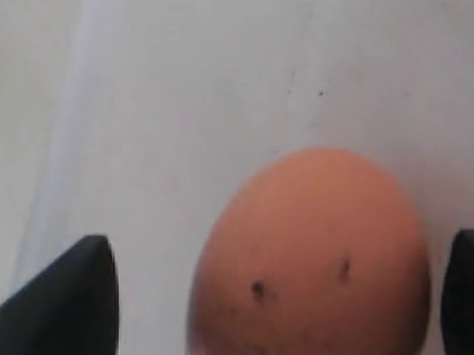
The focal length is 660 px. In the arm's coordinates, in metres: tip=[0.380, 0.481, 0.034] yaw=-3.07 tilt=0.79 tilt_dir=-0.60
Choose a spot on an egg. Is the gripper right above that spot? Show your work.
Egg: pixel (308, 296)
Spot straight below the gripper: (282, 279)
Error right in the picture ≈ 0.017 m
Error up in the picture ≈ 0.001 m
Picture right, in the arm's axes = (cos(yaw), sin(yaw)) = (cos(-3.07), sin(-3.07)) = (-0.997, -0.072)
Picture up, in the arm's axes = (-sin(yaw), cos(yaw)) = (0.072, -0.997)
Move = error right × picture right + error up × picture up = 0.017 × (-0.997, -0.072) + 0.001 × (0.072, -0.997) = (-0.017, -0.002) m
Target = tip + move = (0.380, 0.481) + (-0.017, -0.002) = (0.363, 0.479) m
Length of the move = √((-0.017)² + (-0.002)²) = 0.017 m
Lined up (within 0.02 m)? 0.017 < 0.02, so yes
